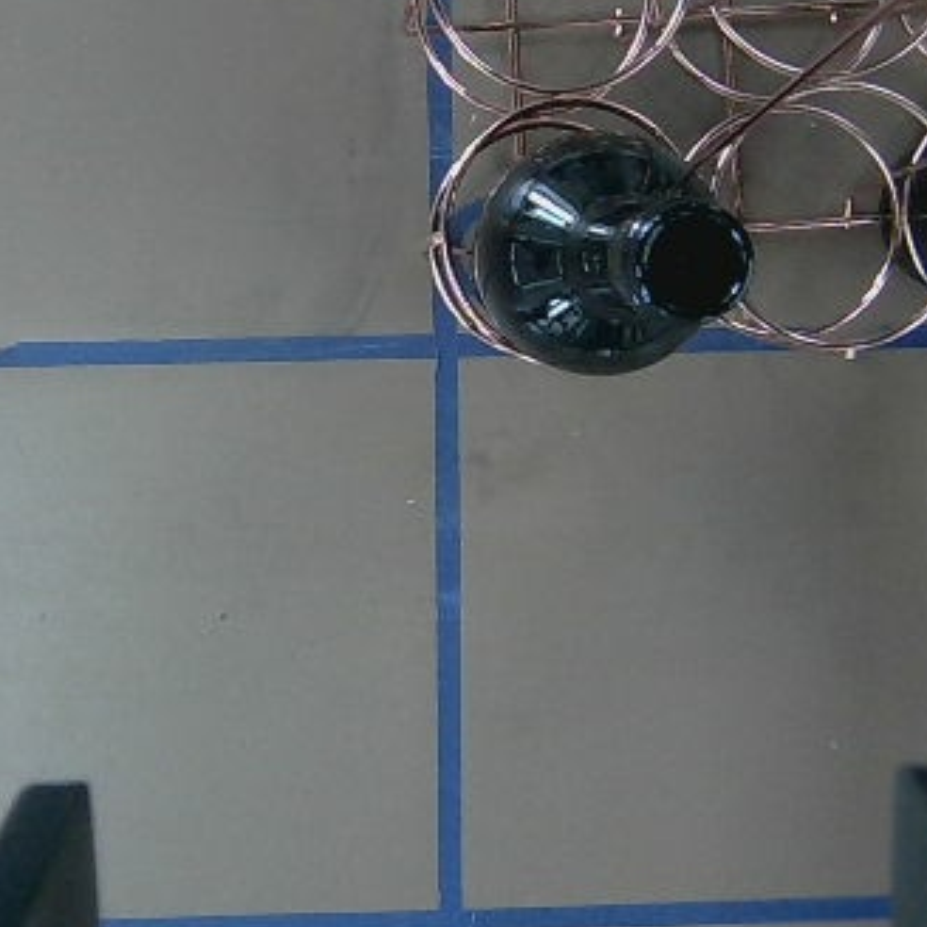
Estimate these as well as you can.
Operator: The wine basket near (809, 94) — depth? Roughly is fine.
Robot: 535 mm.
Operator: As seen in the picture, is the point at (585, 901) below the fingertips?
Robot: Yes.
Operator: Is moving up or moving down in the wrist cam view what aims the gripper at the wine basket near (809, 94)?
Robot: Up.
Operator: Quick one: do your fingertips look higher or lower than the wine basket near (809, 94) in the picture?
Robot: Lower.
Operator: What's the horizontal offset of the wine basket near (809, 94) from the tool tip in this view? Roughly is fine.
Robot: Right by 159 mm.
